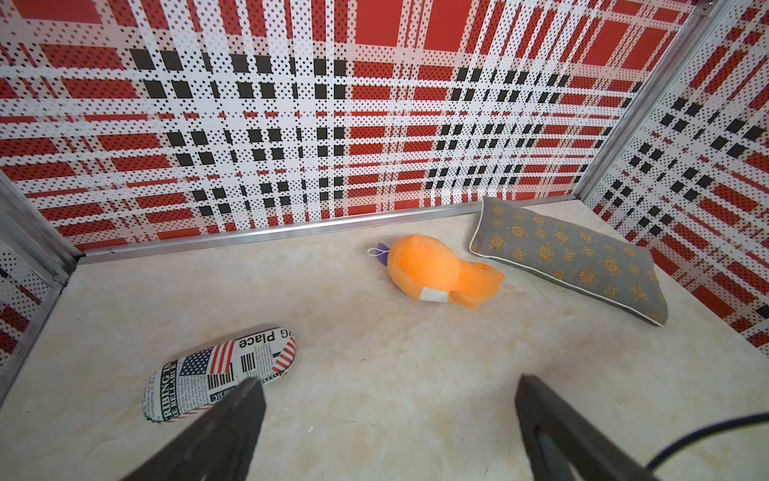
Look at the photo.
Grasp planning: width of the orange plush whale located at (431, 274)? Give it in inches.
Approx. 3.2 in
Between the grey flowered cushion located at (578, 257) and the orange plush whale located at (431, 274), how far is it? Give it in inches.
Approx. 12.7 in
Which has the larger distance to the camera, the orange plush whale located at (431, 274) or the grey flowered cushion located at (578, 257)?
The grey flowered cushion
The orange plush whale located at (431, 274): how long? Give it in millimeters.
Approx. 182 mm
